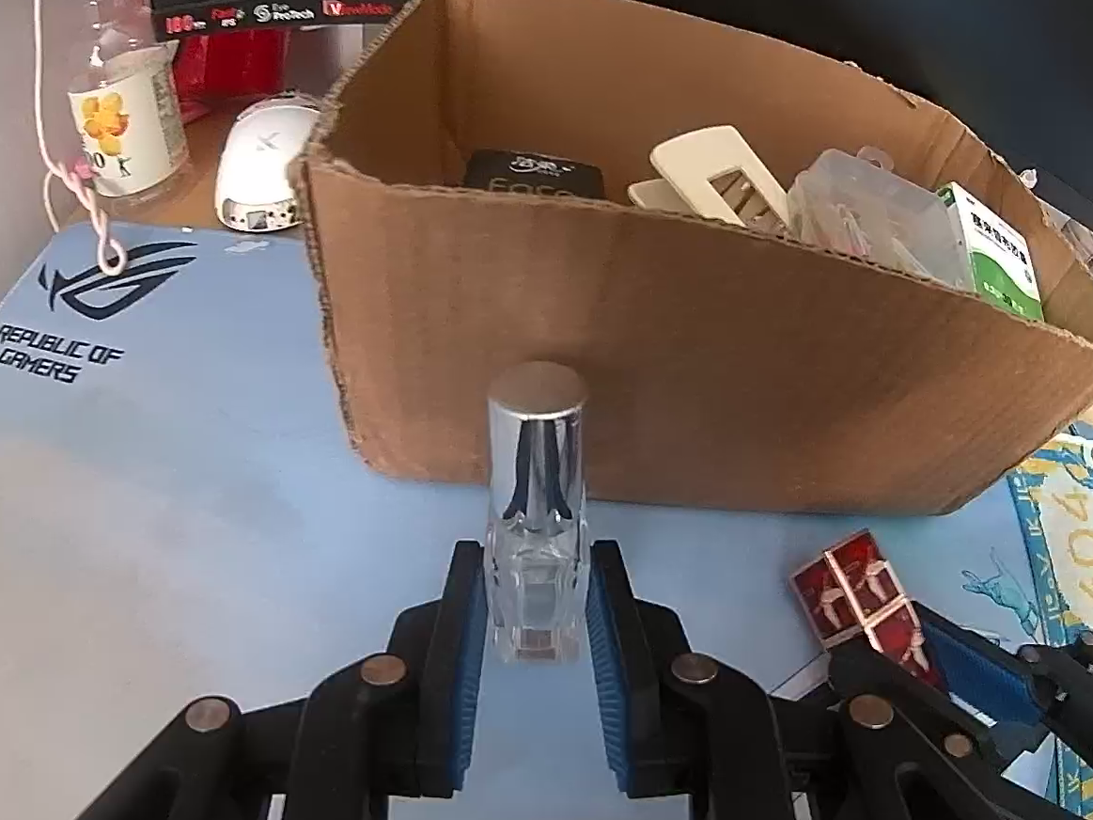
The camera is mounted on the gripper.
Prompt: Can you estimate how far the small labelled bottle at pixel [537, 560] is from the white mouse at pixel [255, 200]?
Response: About 21.0 centimeters

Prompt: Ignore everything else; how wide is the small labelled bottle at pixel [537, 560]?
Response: About 1.9 centimeters

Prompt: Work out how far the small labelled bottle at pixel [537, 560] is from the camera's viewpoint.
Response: About 11.6 centimeters

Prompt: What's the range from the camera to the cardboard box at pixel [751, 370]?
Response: About 11.6 centimeters

